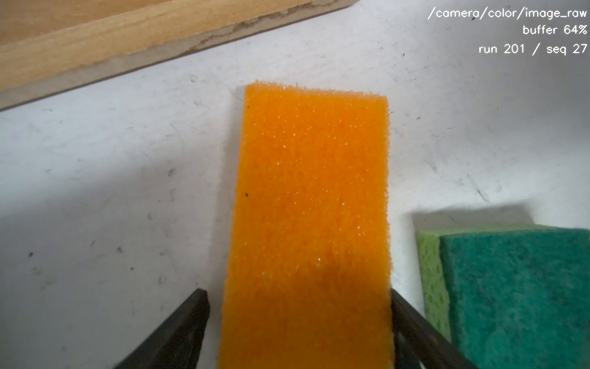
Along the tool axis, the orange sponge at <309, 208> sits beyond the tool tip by 0.5in.
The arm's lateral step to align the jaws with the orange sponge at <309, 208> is 0.3in to the right.
